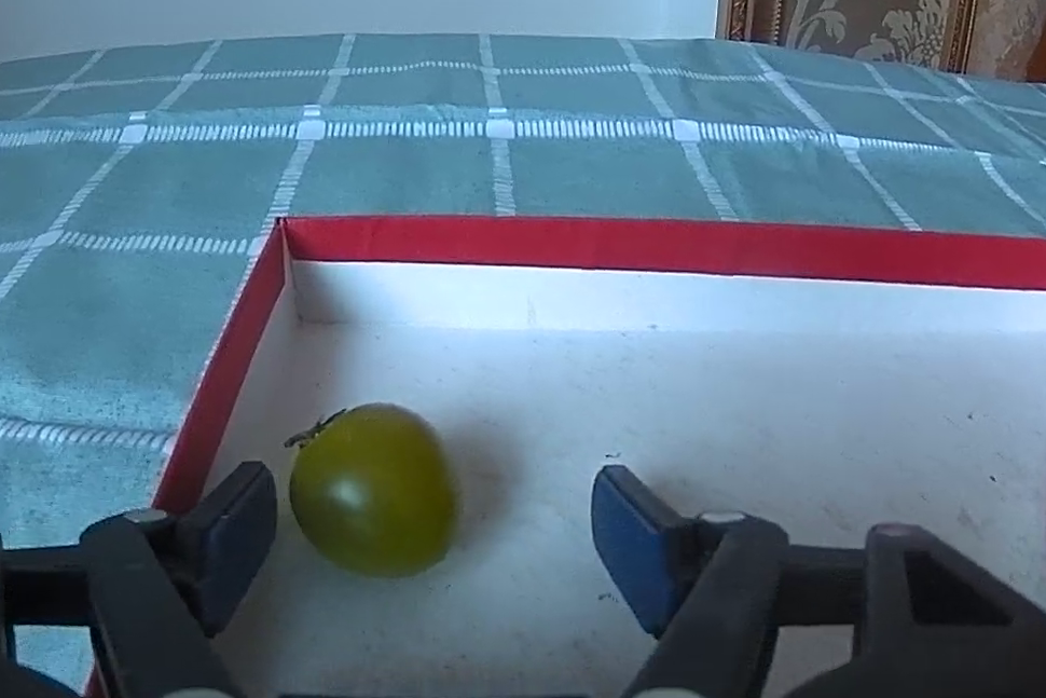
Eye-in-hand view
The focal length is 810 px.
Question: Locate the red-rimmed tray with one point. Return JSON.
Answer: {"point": [674, 244]}

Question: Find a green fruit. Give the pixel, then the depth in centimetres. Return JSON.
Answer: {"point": [374, 489], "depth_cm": 15.1}

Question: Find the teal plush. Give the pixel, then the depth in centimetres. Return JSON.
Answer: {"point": null, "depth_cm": null}

